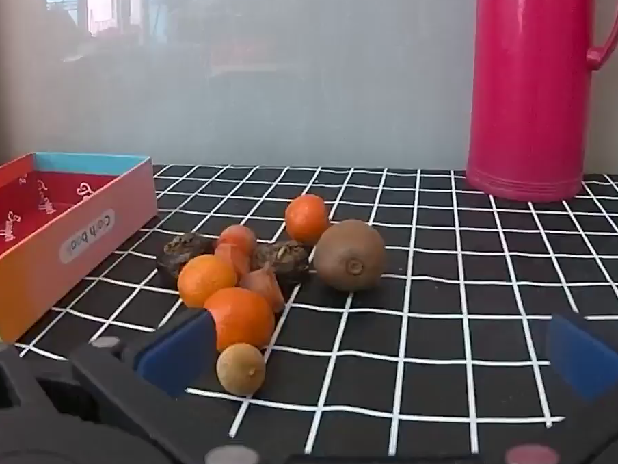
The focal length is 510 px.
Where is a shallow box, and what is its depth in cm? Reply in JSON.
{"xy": [52, 223], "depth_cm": 31.0}
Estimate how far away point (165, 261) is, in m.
0.352
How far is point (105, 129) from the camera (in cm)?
67.0
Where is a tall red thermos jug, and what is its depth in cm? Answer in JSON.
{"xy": [539, 59], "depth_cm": 49.1}
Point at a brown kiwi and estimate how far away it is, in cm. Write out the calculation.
Location: (348, 260)
Edge pixels: (319, 240), (383, 272)
Span in the image = sqrt((383 - 319)^2 + (272 - 240)^2) = 72 px
True span: about 5.0 cm
Depth = focal length * true span / span in the image = 510 * 5.0 / 72 = 35.4 cm
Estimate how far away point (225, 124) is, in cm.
65.7
